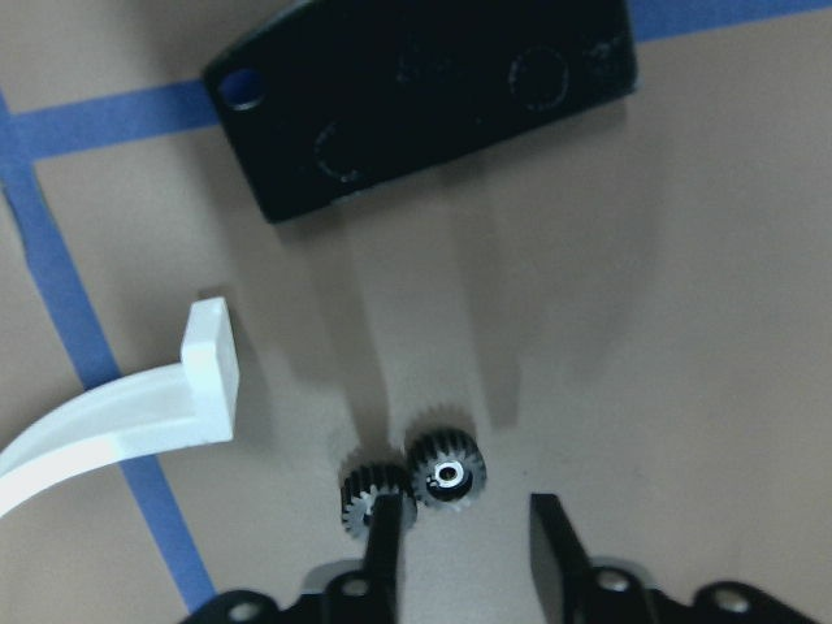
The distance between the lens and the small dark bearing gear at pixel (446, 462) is 7 in.
